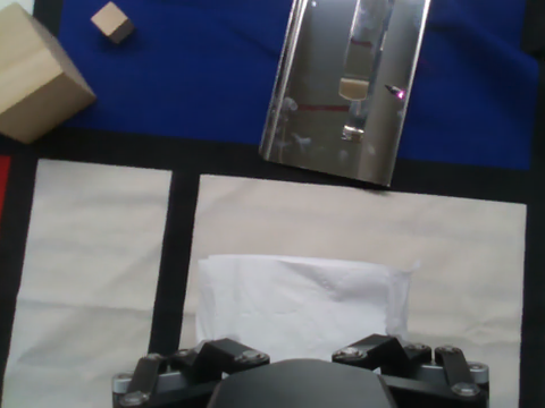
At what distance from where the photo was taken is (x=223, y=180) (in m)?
0.34

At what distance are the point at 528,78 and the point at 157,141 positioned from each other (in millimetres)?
251

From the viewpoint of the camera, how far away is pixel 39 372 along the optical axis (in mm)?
338

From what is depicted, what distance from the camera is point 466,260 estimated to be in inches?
13.04

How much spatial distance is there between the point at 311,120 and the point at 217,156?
2.63 inches

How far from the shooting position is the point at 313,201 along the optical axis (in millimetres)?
338

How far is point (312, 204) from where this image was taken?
33.8 centimetres

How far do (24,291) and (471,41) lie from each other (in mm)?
335

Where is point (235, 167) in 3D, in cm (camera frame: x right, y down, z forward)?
(-2.4, -2.4, 34.2)

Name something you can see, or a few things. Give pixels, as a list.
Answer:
- toilet paper (301, 300)

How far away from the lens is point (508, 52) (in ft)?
1.10

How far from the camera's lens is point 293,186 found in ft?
1.11

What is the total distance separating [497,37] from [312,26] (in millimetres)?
125

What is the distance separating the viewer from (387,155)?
0.33 meters

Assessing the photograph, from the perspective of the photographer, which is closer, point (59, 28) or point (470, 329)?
point (470, 329)

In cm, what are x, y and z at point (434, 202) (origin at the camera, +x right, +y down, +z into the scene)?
(10.7, -0.1, 33.3)
